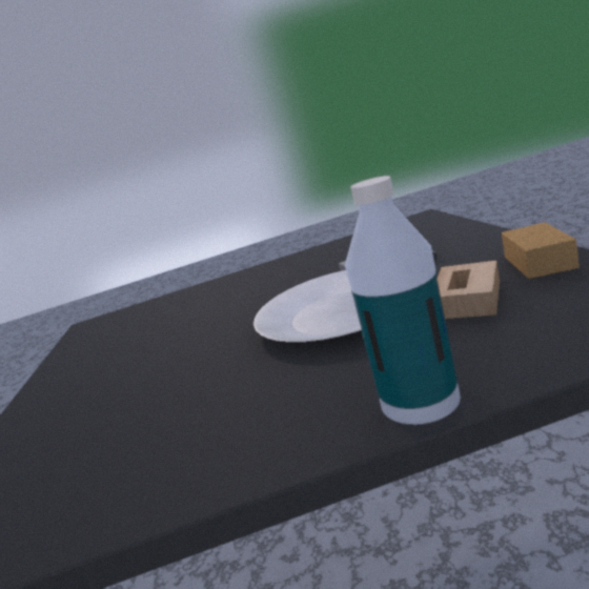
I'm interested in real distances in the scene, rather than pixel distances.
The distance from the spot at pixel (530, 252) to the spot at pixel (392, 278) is 31.3 centimetres.
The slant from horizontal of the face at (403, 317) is 90 degrees.
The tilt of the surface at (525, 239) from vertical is 90 degrees.
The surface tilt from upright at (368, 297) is 1 degree.
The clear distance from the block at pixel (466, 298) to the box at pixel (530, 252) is 3.0 centimetres.
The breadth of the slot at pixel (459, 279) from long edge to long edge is 2.2 centimetres.
